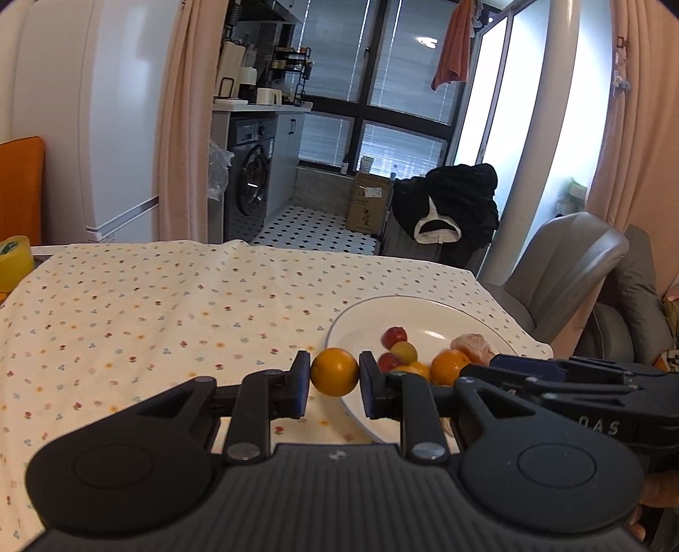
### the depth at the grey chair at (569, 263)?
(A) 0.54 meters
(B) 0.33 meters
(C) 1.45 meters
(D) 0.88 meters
D

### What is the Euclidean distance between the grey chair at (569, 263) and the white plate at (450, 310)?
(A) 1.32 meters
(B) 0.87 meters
B

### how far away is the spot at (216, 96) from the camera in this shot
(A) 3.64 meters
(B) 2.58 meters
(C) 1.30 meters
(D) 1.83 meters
C

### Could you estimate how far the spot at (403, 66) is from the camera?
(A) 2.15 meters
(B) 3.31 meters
A

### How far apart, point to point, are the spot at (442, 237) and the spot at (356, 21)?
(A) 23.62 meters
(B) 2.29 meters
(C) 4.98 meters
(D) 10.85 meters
B

